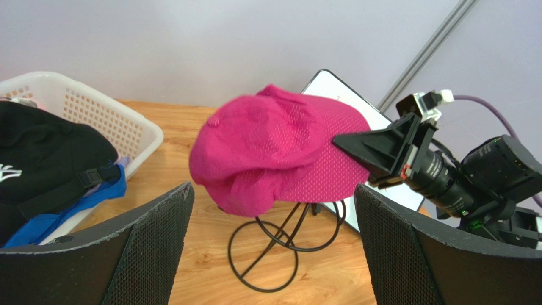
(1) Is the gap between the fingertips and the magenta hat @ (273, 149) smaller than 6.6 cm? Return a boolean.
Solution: false
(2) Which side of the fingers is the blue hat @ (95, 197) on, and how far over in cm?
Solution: left by 23.2 cm
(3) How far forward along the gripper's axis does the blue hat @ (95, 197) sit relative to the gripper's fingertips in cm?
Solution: 10.1 cm
